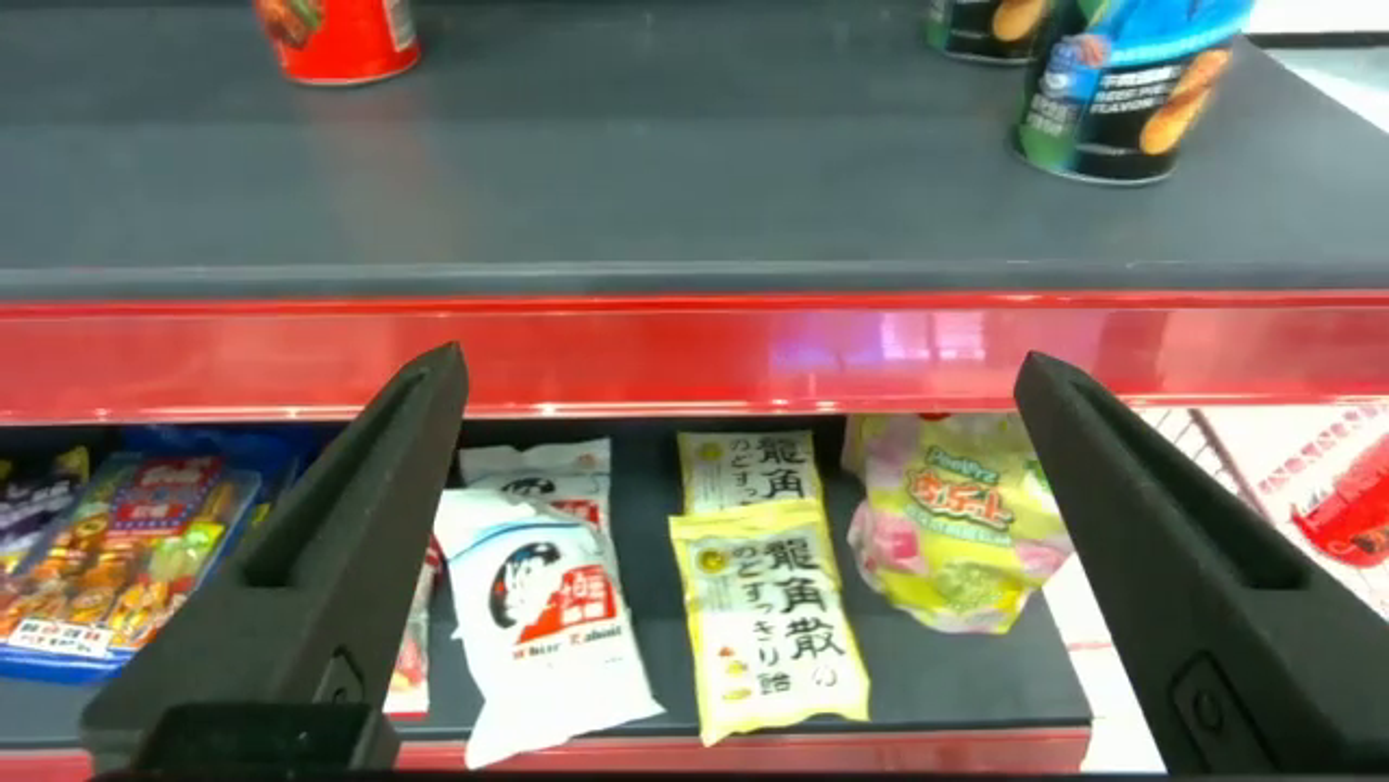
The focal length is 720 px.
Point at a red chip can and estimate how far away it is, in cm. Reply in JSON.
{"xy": [343, 42], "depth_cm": 32.1}
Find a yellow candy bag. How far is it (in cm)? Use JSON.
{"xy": [778, 663], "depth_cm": 50.9}
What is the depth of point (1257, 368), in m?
0.23
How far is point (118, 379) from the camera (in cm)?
22.7
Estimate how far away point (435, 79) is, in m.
0.34
